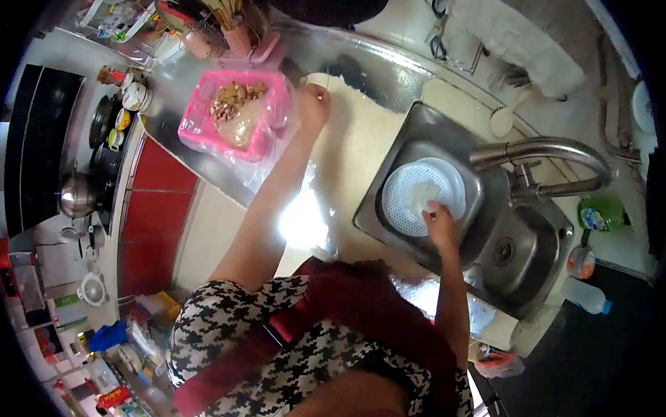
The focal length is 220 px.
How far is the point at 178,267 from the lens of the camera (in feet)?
4.918

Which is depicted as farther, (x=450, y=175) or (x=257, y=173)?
(x=450, y=175)

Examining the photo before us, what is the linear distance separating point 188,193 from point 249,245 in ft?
4.730

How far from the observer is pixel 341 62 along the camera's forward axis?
1.916 feet

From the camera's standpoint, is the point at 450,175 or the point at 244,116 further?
the point at 450,175

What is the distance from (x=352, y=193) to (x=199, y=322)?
1.445 feet

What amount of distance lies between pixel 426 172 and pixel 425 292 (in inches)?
14.38

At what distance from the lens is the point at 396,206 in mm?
681

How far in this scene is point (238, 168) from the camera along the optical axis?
565 mm

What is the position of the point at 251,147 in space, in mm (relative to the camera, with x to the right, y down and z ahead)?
(-190, -140, 476)

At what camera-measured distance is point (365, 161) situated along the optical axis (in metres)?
0.532

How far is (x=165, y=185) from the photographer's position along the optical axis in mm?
1210

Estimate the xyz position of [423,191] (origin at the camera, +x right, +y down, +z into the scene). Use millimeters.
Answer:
(271, -49, 621)

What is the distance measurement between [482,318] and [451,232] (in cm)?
30.7

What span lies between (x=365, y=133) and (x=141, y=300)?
1.804 meters

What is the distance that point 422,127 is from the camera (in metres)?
0.544

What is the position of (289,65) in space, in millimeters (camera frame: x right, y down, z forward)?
(-155, -519, 669)

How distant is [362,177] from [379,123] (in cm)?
14.6

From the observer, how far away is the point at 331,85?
0.532 meters

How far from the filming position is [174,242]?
4.568 ft
